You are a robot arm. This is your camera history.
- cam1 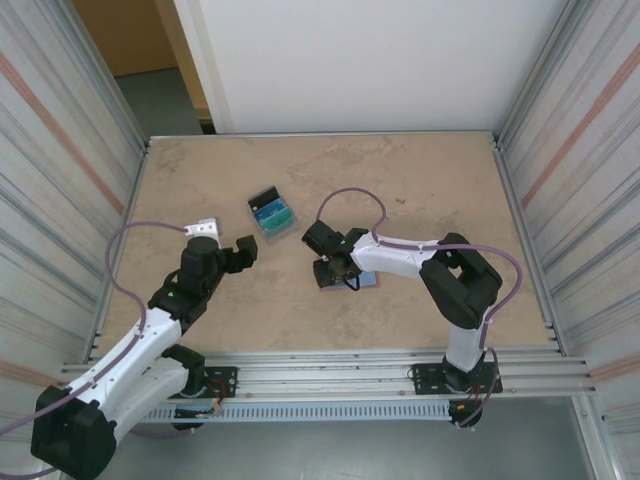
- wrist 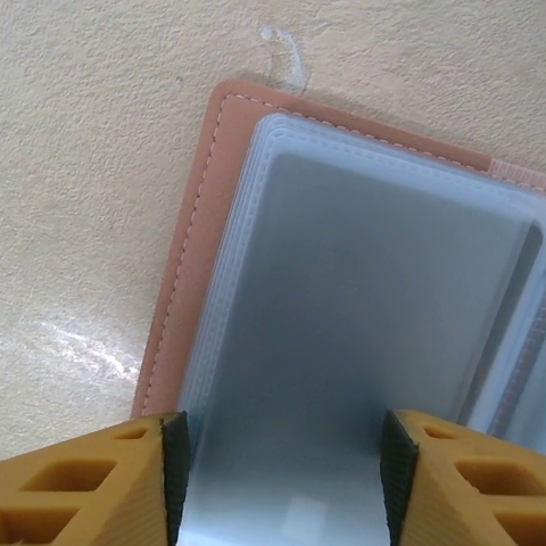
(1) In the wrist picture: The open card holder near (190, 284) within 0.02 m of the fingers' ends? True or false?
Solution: False.
